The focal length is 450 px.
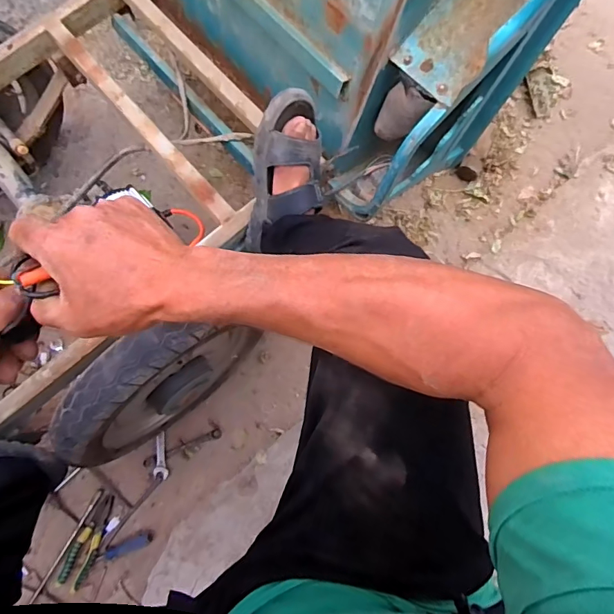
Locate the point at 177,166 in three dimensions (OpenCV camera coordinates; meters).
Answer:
(-0.226, -0.245, 0.783)

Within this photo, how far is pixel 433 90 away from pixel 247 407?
73.4 centimetres

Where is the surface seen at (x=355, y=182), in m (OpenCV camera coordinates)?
(0.090, -0.230, 0.828)

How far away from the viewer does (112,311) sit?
0.977ft

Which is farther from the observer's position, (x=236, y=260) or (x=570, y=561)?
(x=236, y=260)

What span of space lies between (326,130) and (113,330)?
63.4 cm

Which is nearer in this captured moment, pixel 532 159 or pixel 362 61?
pixel 362 61

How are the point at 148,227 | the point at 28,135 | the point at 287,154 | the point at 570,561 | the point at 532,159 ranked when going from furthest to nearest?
the point at 532,159 → the point at 28,135 → the point at 287,154 → the point at 148,227 → the point at 570,561

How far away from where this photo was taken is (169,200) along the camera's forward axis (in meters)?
1.17

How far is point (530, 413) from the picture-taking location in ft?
0.76

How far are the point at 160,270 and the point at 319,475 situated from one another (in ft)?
0.81

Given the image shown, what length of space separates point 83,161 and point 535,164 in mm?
1179

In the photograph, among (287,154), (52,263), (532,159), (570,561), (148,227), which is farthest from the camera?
(532,159)

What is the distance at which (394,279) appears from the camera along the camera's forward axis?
0.892 ft

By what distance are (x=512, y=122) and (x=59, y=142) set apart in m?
1.18

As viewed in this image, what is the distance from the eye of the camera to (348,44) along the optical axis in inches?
26.59

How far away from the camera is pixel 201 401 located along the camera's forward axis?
99.4 centimetres

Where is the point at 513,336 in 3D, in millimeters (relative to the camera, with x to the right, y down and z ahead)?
(114, 16, 248)

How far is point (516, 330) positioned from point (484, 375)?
30 mm

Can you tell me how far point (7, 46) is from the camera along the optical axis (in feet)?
2.76

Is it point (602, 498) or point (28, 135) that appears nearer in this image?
point (602, 498)

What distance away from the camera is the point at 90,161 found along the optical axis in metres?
1.22

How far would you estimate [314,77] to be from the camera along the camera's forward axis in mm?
750
